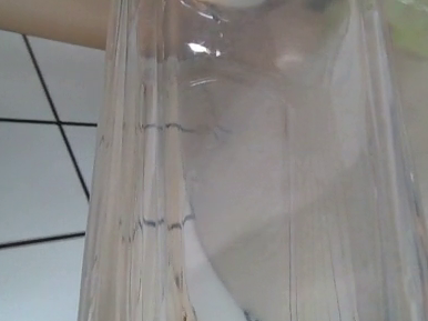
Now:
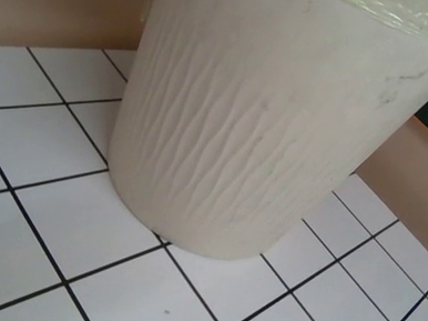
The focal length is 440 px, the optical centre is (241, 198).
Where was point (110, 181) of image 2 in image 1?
[201, 232]
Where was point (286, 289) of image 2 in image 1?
out of view
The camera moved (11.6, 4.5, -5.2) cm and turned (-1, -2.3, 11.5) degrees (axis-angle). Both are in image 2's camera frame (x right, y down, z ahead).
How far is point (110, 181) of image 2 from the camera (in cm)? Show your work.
Same point in image 1: (201, 232)
Lens distortion: small
With the camera's turn undone = (201, 232) rotated by (1, 2.3, -11.5) degrees = (225, 230)
Parallax in x = 225 - 110 = 115 px
Pixels from centre = 225 - 241 = -16 px
Depth = (focal length * move right - pixels from centre * move ahead) / parallax = (440 * 11.6 - (-16) * (-5.2)) / 115 = (5104 - 83.2) / 115 = 5020.8 / 115 = 43.7 cm
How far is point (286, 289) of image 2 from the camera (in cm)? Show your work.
Same point in image 1: out of view, so can't triangulate
Depth by eye ~ 45.6 cm
